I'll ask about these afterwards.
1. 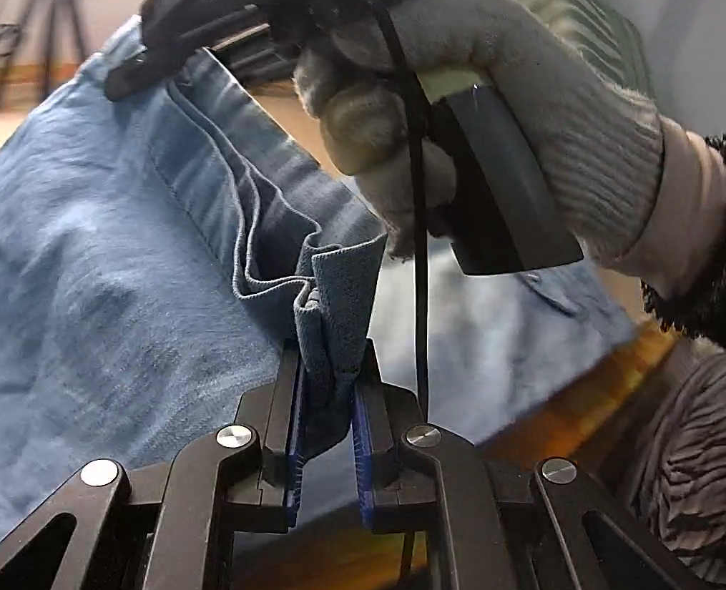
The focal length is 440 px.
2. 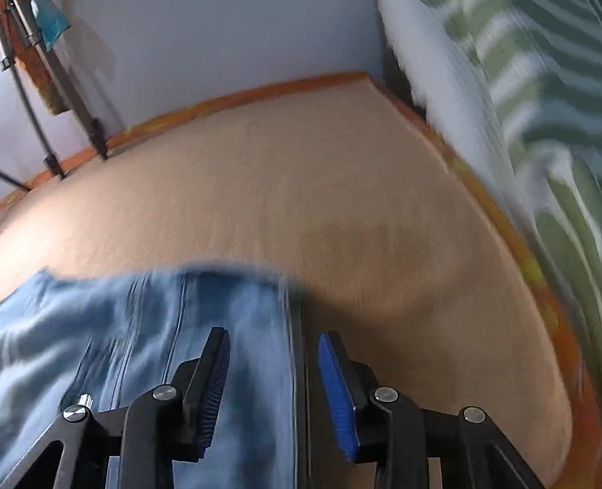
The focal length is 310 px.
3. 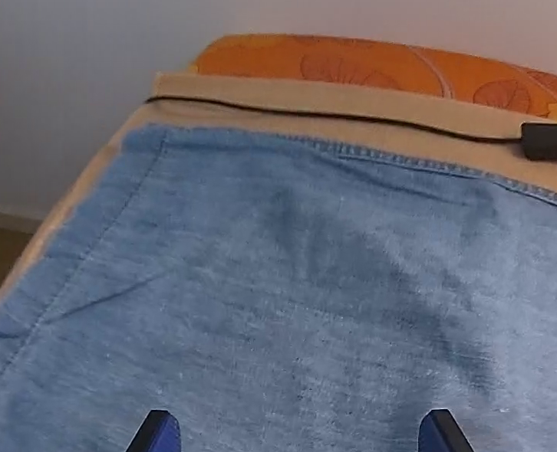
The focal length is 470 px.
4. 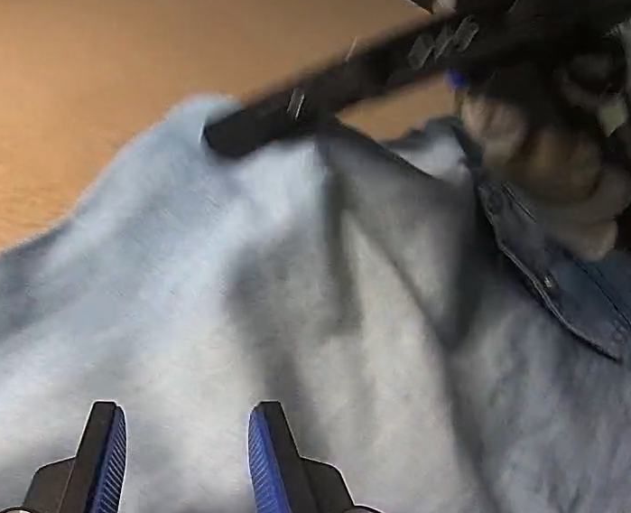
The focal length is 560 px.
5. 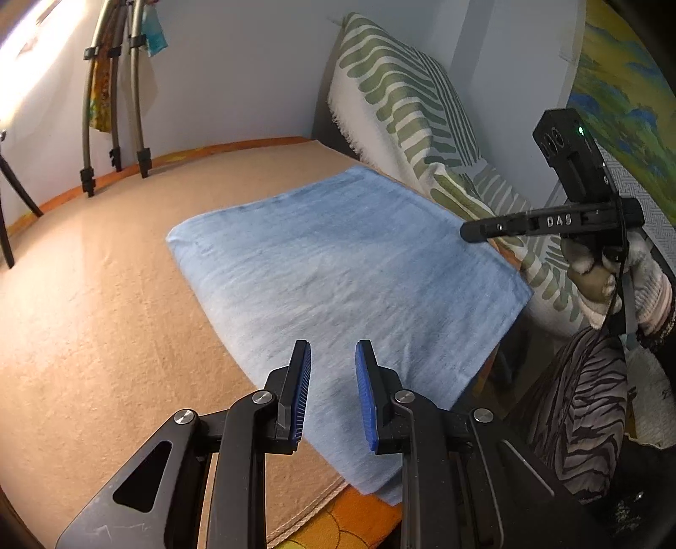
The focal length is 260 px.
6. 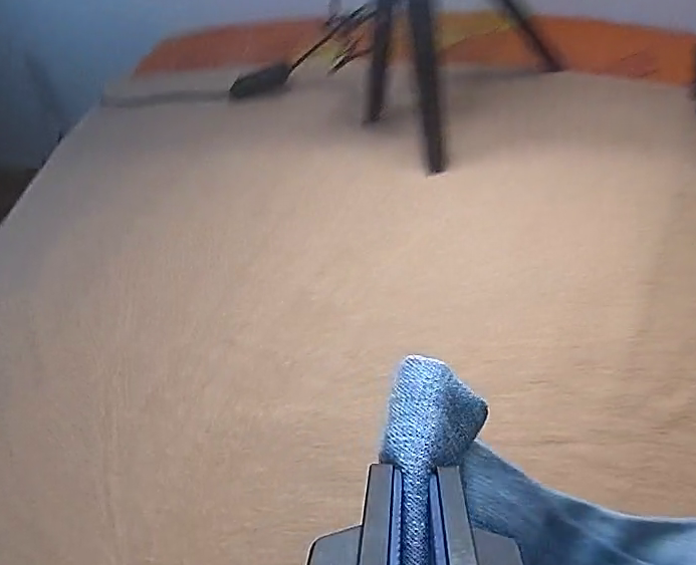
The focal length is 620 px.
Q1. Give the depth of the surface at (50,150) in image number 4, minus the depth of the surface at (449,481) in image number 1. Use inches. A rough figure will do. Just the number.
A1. 6

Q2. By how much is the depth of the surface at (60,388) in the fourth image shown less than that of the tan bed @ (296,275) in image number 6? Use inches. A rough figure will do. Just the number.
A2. 9

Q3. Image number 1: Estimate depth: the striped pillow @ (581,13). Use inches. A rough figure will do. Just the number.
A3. 23

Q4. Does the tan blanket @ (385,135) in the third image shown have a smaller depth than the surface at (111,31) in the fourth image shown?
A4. Yes

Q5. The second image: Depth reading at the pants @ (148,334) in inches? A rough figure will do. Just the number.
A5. 7

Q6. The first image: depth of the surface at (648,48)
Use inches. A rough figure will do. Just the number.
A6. 35

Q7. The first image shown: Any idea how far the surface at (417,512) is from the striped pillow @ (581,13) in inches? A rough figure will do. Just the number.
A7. 33

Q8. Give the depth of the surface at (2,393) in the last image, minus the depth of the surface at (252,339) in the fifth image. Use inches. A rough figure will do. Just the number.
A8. 9

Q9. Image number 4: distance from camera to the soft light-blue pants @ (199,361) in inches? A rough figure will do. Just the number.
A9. 6

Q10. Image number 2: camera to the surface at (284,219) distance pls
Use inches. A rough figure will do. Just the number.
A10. 10

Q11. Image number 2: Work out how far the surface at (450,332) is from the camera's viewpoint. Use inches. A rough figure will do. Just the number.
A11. 7

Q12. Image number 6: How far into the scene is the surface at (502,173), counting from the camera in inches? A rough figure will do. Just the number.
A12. 15

